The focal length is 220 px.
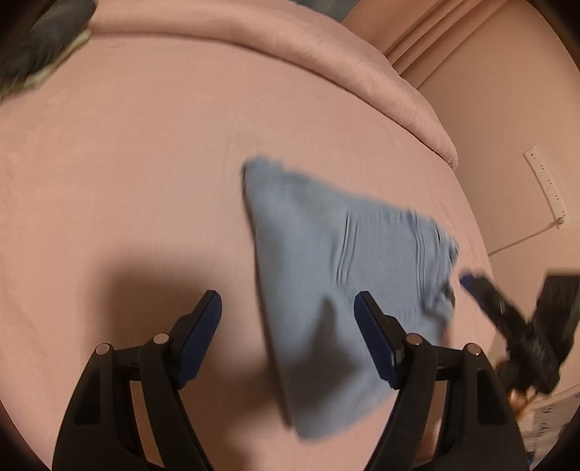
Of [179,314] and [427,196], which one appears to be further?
[427,196]

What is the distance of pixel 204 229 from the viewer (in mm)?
143

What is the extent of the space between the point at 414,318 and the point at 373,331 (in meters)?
0.129

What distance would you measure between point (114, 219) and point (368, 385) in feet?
0.703

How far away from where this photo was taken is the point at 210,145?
175 mm

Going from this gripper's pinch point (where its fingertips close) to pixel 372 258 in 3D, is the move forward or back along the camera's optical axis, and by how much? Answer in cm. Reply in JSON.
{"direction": "forward", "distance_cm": 5.6}

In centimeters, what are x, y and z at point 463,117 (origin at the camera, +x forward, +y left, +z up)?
(84.3, -99.7, 67.8)

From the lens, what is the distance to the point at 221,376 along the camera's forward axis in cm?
10.8

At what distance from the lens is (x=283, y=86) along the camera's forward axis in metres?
0.288

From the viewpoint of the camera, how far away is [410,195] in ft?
1.071

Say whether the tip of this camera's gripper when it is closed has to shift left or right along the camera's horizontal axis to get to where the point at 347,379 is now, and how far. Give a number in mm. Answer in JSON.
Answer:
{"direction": "right", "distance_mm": 42}

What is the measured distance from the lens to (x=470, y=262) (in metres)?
0.366

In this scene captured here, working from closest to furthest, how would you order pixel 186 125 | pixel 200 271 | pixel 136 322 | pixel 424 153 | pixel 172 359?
pixel 172 359 < pixel 136 322 < pixel 200 271 < pixel 186 125 < pixel 424 153

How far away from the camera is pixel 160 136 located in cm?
15.5

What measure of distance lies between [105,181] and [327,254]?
177 mm

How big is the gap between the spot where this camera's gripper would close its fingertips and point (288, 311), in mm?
15

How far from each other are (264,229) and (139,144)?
0.418 ft

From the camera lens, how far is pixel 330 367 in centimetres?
13.0

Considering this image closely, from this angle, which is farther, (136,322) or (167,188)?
(167,188)

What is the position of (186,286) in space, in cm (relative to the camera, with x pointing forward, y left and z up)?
(12.2, 6.1, -3.0)

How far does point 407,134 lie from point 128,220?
62.5 centimetres

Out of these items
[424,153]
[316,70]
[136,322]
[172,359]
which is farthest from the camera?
[424,153]

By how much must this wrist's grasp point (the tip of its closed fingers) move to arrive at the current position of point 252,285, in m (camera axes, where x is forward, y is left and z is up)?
(0.013, 0.024, 0.003)

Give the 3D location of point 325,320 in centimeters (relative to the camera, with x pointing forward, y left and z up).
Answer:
(14.3, -2.5, -5.7)

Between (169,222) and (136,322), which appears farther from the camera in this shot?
(169,222)

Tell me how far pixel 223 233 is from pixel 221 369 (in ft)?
0.293

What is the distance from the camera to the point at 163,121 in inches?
6.39
